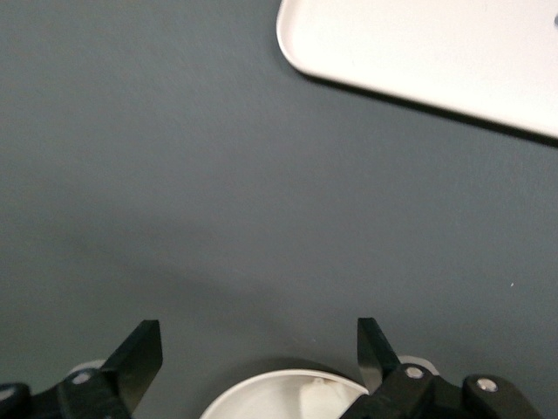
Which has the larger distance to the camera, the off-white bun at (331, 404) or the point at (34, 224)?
The farther one is the point at (34, 224).
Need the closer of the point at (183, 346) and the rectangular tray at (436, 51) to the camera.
The rectangular tray at (436, 51) is the nearer one.
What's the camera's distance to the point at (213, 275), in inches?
Around 11.3 in.
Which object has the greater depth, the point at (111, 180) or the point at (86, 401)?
The point at (111, 180) lies farther out.
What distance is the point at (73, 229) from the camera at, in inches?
Maybe 12.1 in.
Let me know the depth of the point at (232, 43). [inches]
The depth is 10.7 in.
